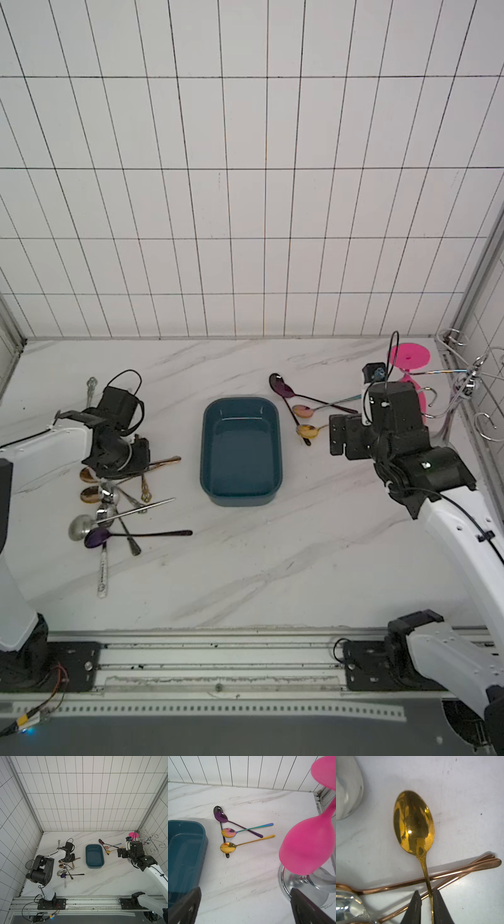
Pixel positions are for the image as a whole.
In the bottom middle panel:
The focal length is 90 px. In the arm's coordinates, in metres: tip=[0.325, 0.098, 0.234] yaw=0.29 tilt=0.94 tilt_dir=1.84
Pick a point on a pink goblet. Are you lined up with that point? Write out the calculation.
Pink goblet: at (306, 843)
Where the gripper would land if lowered vertically: (243, 892)
Error right in the image ≈ 0.095 m
Error up in the image ≈ 0.064 m
Image right, in the arm's axes = (cos(yaw), sin(yaw)) = (cos(0.29), sin(0.29)) = (0.958, 0.286)
Image up, in the arm's axes = (-sin(yaw), cos(yaw)) = (-0.286, 0.958)
Move = error right * image right + error up * image up = 0.095 * (0.958, 0.286) + 0.064 * (-0.286, 0.958) = (0.073, 0.088) m
Goal = tip + move = (0.325, 0.098) + (0.073, 0.088) = (0.398, 0.186) m
Length of the move = sqrt(0.073^2 + 0.088^2) = 0.114 m
Lined up (within 0.02 m)? 0.114 >= 0.02, so no
